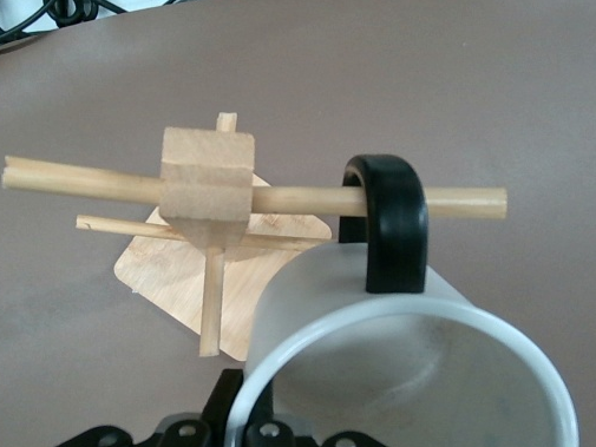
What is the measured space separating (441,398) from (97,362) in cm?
35.5

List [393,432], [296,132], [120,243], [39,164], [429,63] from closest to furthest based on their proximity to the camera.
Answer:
[39,164]
[393,432]
[120,243]
[296,132]
[429,63]

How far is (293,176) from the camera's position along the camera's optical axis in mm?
478

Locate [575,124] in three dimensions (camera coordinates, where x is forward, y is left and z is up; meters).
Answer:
(0.532, -0.311, 0.111)

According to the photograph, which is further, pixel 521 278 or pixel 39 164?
pixel 521 278

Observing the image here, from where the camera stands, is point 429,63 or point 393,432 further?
point 429,63

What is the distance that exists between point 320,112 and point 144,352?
30.4cm

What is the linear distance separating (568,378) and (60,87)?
2.006 ft

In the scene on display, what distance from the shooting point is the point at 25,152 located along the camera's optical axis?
0.443 metres

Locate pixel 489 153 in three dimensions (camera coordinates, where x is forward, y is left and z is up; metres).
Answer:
(0.513, -0.208, 0.076)

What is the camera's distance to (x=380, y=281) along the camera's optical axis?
12.6 cm

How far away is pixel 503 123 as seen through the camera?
520 millimetres

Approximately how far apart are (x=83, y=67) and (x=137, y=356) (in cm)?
29.9

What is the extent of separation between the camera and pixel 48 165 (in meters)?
0.135

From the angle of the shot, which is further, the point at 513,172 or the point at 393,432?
the point at 513,172

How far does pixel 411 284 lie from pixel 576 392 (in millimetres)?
482

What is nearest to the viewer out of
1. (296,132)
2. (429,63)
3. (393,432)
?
(393,432)

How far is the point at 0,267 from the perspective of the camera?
1.396ft

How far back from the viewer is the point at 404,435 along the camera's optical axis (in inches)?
7.52

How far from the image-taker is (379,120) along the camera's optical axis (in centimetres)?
50.0

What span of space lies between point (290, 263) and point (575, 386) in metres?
0.450

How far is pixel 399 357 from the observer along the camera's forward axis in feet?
0.678

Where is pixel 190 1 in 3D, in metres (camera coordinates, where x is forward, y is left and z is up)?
(0.486, 0.115, 0.236)
